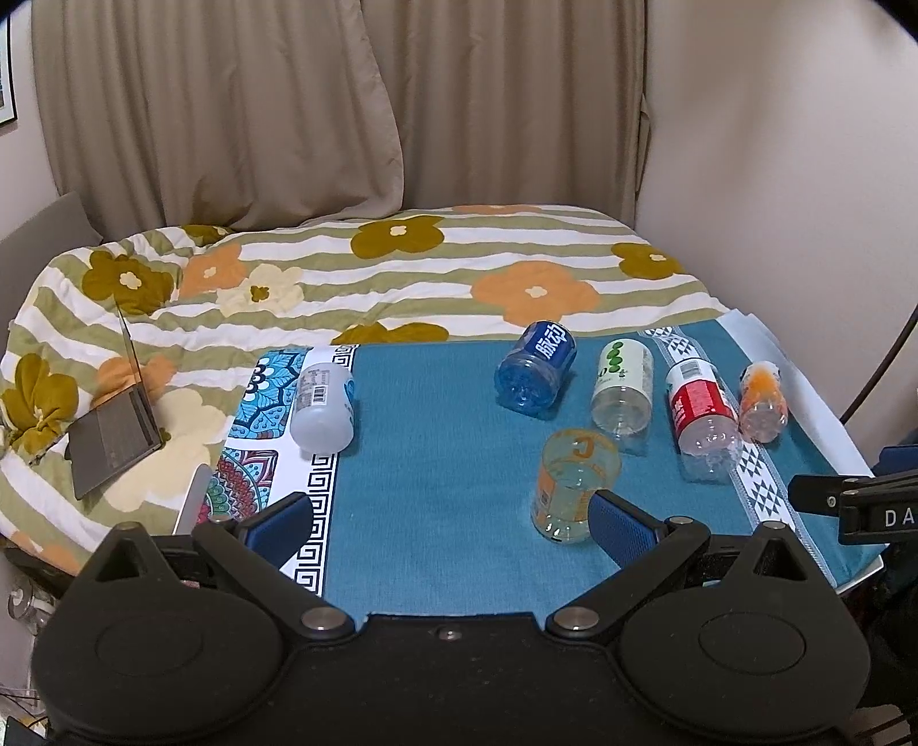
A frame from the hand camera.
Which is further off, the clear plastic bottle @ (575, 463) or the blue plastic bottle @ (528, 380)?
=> The blue plastic bottle
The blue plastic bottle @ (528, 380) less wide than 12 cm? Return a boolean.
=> True
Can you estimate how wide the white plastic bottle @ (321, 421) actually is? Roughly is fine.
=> Around 5 cm
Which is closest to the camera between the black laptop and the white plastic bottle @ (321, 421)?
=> The white plastic bottle
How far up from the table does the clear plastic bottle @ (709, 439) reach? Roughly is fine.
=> Around 6 cm
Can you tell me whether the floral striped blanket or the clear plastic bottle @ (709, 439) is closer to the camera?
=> The clear plastic bottle
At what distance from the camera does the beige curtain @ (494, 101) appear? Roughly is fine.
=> Around 115 cm
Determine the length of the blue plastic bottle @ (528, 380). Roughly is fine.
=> Around 10 cm
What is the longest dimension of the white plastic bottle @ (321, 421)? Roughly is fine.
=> Around 9 cm
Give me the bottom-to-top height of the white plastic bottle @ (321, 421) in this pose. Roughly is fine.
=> Around 6 cm
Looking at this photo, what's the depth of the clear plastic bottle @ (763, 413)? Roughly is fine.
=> Around 36 cm
